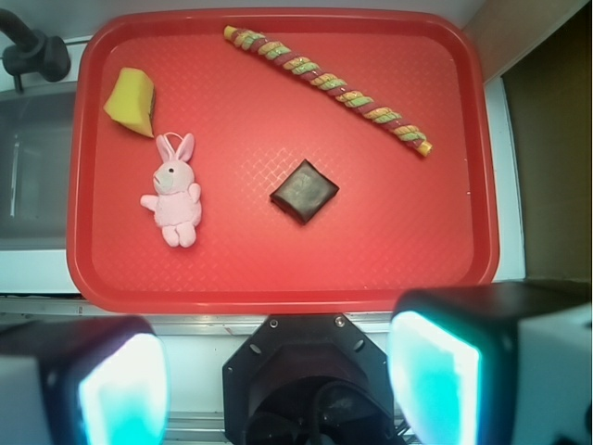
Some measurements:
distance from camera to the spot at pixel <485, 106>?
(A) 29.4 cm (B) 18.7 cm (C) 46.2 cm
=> (A) 29.4 cm
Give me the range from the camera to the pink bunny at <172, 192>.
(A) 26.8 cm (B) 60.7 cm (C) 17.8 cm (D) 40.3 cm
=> (A) 26.8 cm
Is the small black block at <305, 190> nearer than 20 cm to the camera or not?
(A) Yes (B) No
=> (B) No
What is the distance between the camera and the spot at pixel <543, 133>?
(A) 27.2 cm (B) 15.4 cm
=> (A) 27.2 cm
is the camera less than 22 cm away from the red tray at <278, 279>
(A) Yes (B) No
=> (B) No
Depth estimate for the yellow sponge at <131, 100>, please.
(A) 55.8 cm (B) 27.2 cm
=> (B) 27.2 cm
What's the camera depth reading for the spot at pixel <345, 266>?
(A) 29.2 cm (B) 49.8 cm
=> (A) 29.2 cm
